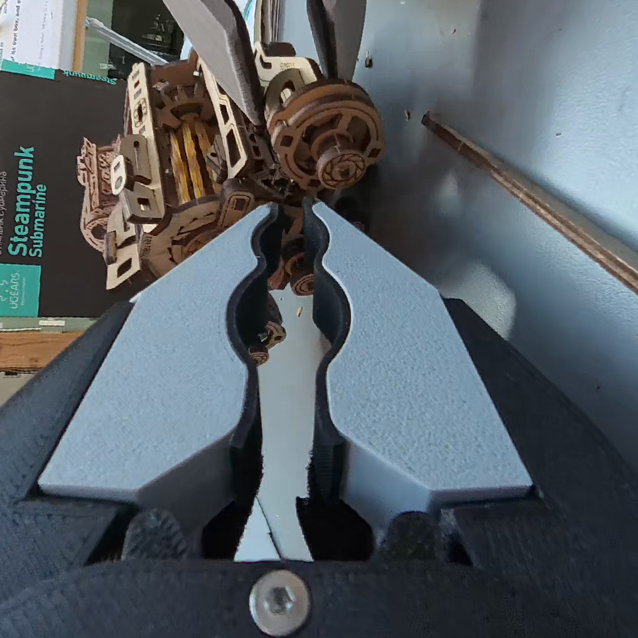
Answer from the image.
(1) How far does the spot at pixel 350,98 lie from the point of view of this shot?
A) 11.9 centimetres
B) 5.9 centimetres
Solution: A
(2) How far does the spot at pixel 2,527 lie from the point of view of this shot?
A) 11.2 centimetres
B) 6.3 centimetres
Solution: B
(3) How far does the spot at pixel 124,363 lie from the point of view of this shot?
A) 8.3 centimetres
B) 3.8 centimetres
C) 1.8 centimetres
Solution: A
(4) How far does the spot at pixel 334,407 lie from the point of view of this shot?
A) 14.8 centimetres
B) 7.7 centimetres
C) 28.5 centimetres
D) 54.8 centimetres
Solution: B
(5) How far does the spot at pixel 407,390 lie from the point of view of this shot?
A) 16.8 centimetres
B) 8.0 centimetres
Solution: B
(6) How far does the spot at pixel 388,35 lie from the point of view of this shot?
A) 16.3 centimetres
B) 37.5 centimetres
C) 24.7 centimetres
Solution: A
